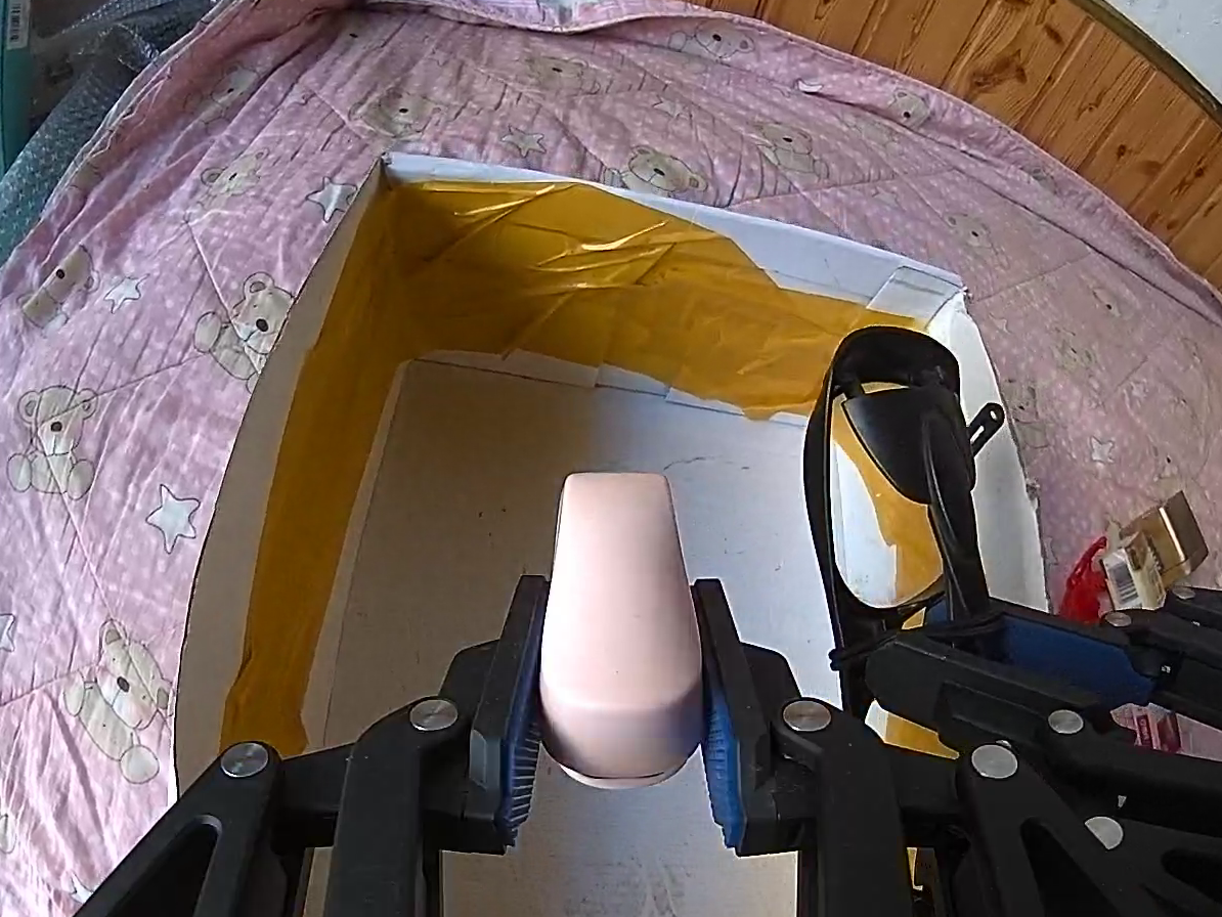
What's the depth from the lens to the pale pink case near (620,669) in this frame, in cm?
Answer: 8.3cm.
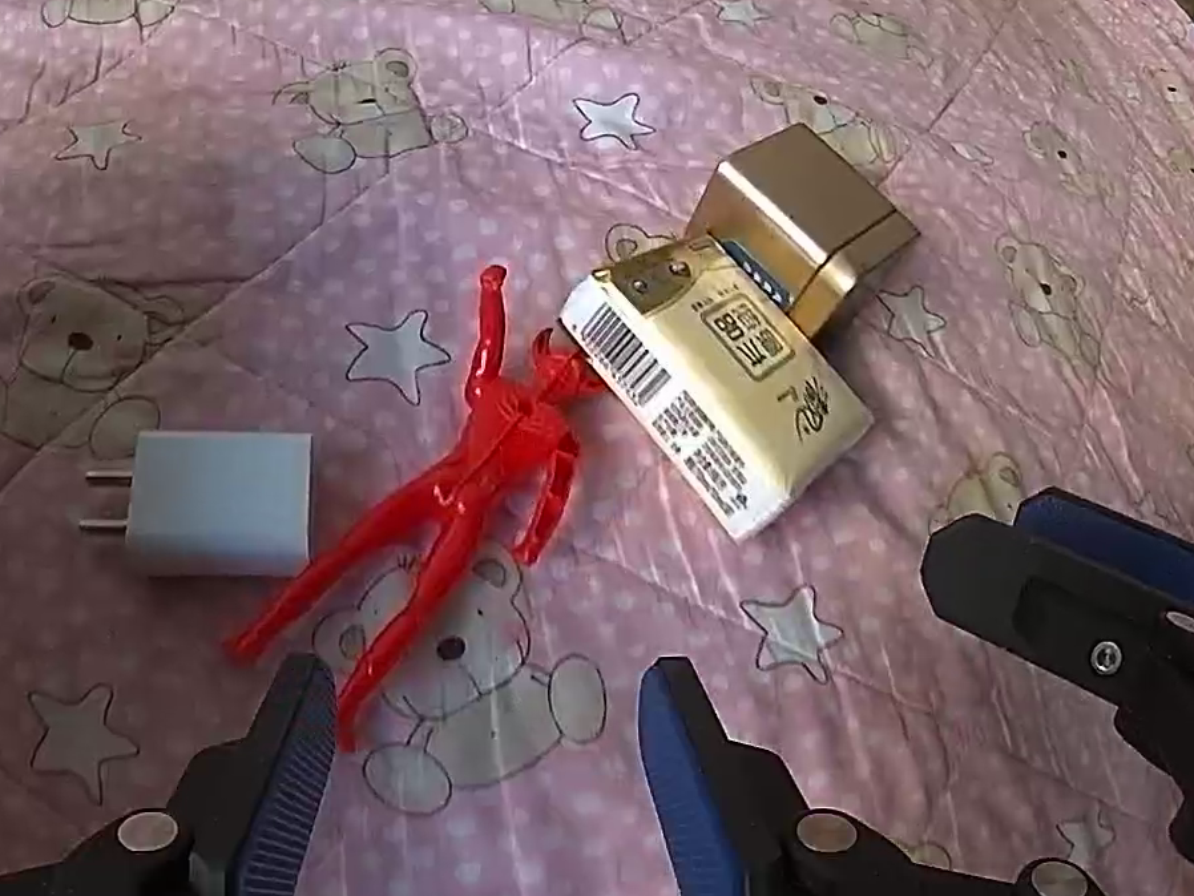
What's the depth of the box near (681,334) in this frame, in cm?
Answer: 19.4cm.
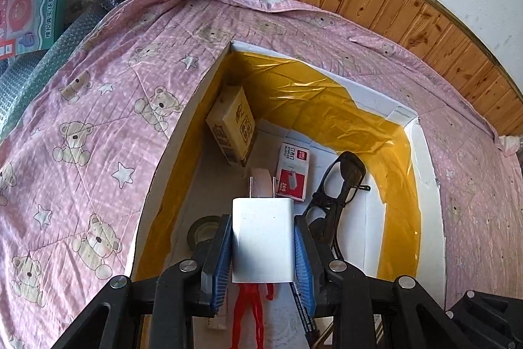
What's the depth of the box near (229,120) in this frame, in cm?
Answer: 21.8cm.
